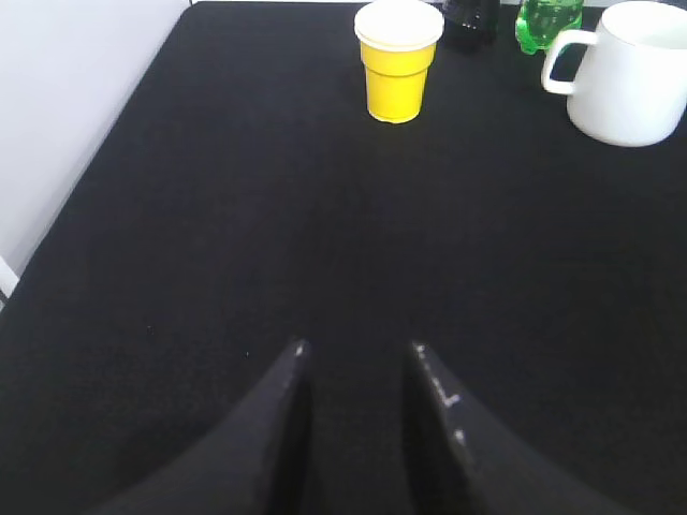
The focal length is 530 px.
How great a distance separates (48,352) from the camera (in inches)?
12.52

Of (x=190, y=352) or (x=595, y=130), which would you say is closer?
(x=190, y=352)

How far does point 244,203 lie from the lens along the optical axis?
0.401 m

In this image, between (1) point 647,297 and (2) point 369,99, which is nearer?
(1) point 647,297

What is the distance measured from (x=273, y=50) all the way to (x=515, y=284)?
1.182 feet

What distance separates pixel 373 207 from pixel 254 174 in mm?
101

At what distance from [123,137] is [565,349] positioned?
382 mm

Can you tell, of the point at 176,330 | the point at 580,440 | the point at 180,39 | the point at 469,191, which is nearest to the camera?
the point at 580,440

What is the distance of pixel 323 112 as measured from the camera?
1.574ft

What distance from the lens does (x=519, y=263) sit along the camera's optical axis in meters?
0.358

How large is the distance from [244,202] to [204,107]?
0.135 meters

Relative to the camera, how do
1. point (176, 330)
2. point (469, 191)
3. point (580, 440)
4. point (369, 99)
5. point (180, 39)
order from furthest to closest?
point (180, 39)
point (369, 99)
point (469, 191)
point (176, 330)
point (580, 440)

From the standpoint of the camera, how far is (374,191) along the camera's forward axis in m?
0.407

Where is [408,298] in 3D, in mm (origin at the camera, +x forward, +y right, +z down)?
(340, 42, 38)

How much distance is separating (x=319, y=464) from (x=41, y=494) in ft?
0.455

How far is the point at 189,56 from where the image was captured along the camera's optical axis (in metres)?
0.548

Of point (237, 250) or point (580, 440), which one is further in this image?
point (237, 250)

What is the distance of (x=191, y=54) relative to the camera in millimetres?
551

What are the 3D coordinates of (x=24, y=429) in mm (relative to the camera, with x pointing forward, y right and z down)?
(287, -172, 102)

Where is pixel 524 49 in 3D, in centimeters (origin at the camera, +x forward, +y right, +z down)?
(54.8, 18.6, -19.6)

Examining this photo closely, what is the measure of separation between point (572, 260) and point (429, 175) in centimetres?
12.4

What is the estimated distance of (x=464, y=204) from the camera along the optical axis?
1.303ft

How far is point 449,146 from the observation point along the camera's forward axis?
0.443 m
